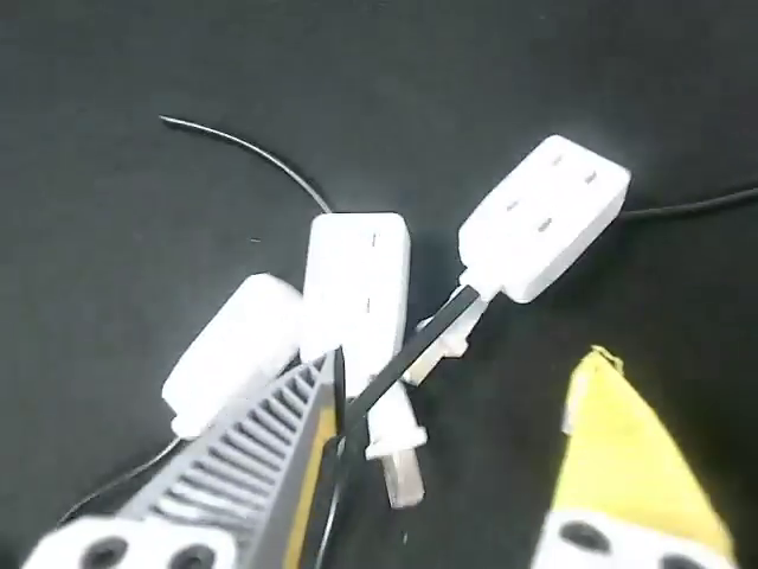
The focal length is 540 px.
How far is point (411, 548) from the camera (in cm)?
17.2
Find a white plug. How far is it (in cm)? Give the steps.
Position in the image: (249, 343)
Opposite edges: (174, 430), (293, 289)
Span in the image = √((293 − 174)² + (430 − 289)²) = 185 px
Physical span ≈ 5.6 cm
Distance from the camera = focal length × physical span / span in the image = 540 × 5.6 / 185 = 16.3 cm
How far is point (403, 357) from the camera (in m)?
0.151
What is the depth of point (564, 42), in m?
0.192
